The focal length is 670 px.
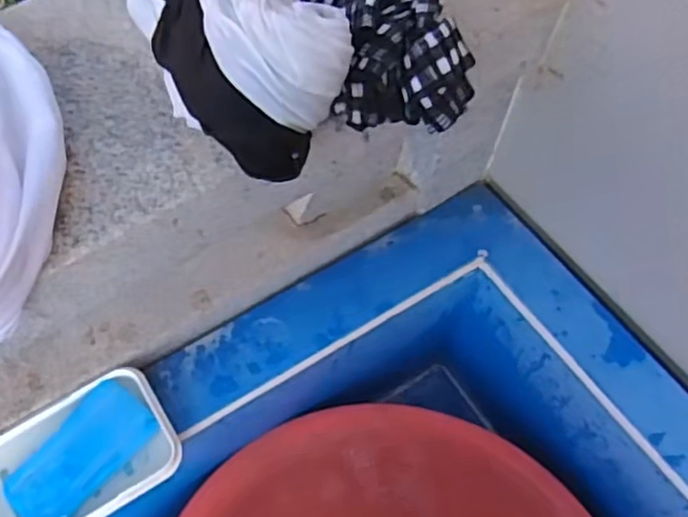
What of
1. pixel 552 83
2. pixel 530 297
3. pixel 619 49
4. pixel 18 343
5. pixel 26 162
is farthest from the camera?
pixel 530 297

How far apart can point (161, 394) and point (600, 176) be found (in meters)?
0.341

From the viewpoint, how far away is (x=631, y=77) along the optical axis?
1.346 feet

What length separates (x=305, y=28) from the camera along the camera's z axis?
301 millimetres

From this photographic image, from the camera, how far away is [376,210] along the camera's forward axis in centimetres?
53.8

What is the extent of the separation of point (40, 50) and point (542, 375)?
0.432 m

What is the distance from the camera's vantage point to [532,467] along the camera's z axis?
22.04 inches

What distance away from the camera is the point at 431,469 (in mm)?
559

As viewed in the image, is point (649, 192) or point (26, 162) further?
point (649, 192)

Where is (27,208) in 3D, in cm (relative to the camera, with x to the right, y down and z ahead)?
(-14.8, -2.3, 30.2)

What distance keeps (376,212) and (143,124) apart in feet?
0.735

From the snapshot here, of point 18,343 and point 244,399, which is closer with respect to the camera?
point 18,343

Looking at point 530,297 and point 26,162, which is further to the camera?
point 530,297

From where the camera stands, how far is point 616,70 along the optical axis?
1.366 feet

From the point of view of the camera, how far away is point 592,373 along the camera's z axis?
497 millimetres

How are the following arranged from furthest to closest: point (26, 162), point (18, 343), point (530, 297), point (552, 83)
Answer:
1. point (530, 297)
2. point (552, 83)
3. point (18, 343)
4. point (26, 162)

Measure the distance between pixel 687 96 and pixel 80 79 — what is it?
33.6cm

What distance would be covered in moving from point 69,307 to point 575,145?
1.136 feet

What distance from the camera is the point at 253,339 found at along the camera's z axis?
1.655 feet

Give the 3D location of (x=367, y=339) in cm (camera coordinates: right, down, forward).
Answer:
(1.7, 6.4, 53.0)

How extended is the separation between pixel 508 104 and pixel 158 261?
284mm

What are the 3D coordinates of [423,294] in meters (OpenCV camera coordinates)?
(0.060, 0.028, 0.527)

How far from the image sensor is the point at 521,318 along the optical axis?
53.2cm
